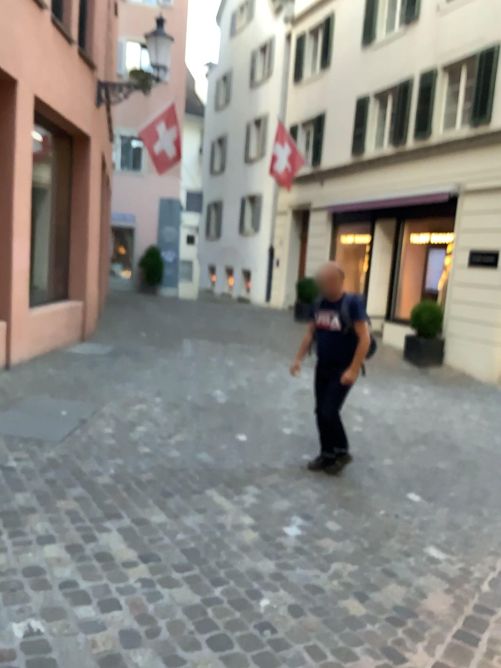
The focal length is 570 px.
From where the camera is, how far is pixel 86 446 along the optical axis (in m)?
4.06

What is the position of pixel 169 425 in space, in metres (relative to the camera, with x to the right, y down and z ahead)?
(-0.69, 0.85, 4.85)

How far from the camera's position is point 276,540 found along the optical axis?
3.08 metres

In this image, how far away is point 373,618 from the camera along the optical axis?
245 cm

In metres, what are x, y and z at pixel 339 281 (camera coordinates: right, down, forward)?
(0.68, -0.34, 4.28)

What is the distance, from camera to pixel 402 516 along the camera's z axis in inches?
150

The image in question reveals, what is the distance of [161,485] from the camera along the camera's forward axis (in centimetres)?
361

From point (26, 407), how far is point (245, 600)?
285cm

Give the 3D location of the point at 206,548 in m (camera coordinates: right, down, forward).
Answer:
(-0.22, 1.12, 2.85)

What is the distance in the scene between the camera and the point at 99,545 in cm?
270

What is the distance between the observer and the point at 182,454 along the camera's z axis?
167 inches

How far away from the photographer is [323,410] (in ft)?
14.2

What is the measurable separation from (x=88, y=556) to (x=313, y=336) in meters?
2.35

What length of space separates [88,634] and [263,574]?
93cm

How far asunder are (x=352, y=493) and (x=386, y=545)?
30.2 inches

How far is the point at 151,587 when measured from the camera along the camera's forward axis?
7.91 ft

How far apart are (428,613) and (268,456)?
196 cm
